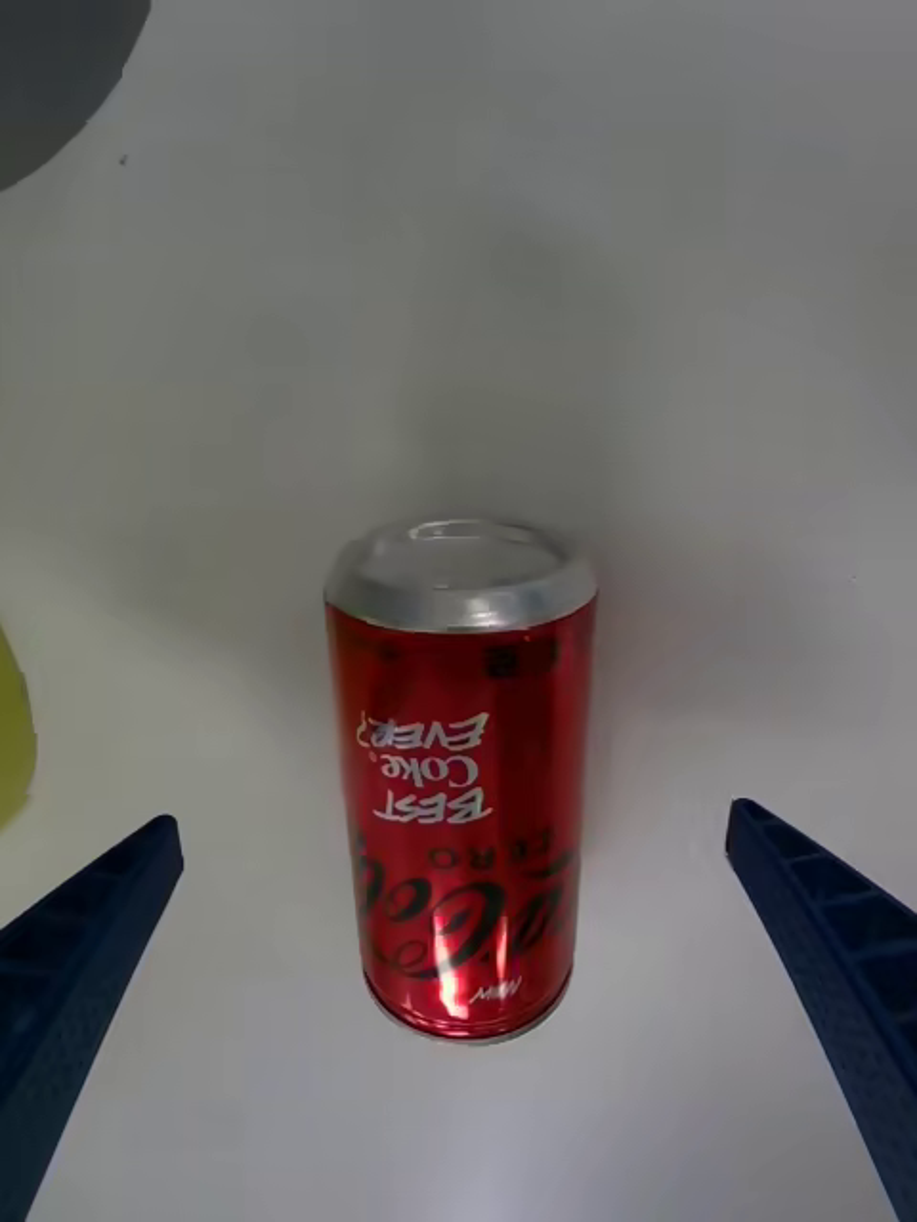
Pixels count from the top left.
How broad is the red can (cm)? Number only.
4.9
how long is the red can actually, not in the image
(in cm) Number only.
11.4
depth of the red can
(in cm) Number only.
13.6
